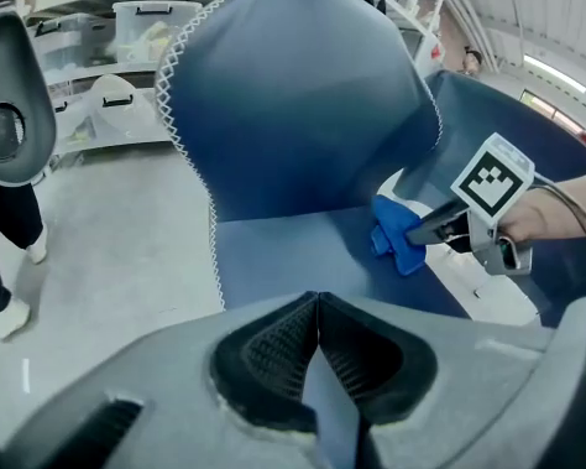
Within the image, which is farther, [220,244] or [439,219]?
[220,244]

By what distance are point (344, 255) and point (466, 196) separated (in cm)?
20.7

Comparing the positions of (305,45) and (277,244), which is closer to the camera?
(305,45)

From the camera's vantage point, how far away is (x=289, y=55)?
160 millimetres

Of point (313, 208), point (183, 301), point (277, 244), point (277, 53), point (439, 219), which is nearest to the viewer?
point (277, 53)

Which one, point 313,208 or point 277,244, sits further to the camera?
point 313,208

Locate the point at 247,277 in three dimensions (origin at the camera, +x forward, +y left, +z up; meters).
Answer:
(0.259, 0.062, -0.060)

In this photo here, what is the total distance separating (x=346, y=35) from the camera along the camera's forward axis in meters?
0.16

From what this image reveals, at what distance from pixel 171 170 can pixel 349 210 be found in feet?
3.62

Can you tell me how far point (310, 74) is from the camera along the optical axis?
18.5cm

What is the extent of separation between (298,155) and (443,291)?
0.37m

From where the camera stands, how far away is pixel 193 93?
0.443 feet

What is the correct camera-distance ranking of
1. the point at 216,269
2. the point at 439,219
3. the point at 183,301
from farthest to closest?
the point at 183,301
the point at 216,269
the point at 439,219

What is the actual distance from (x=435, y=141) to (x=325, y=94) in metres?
0.27

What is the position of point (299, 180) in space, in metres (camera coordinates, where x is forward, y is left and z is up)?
(0.294, -0.010, 0.088)

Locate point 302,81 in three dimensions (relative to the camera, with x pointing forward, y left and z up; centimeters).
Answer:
(18.6, -0.7, 19.1)

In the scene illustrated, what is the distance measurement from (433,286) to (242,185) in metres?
0.39

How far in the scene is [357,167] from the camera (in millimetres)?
322

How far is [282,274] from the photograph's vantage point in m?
0.27

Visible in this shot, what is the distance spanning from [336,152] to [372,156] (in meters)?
0.09

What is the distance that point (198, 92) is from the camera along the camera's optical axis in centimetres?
13.8

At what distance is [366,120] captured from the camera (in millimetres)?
256

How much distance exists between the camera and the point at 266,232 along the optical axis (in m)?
0.31
